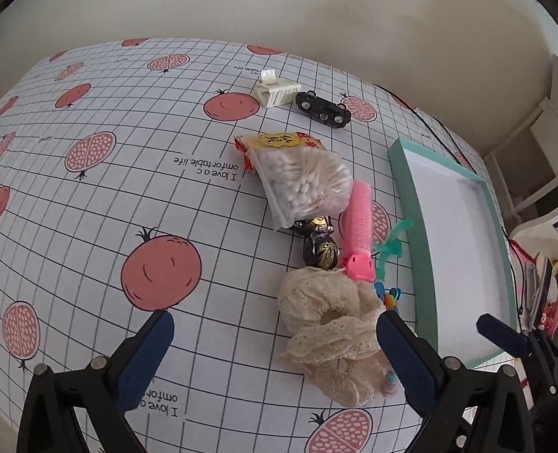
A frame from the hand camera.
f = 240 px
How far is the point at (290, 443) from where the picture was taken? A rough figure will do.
136 mm
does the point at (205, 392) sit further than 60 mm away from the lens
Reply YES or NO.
YES
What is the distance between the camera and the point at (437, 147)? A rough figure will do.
361 mm
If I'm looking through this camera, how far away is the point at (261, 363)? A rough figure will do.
164 mm
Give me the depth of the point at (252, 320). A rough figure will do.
177 mm
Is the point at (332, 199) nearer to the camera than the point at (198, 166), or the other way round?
The point at (332, 199)
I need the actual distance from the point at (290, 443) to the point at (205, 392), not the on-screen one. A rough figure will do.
84 mm
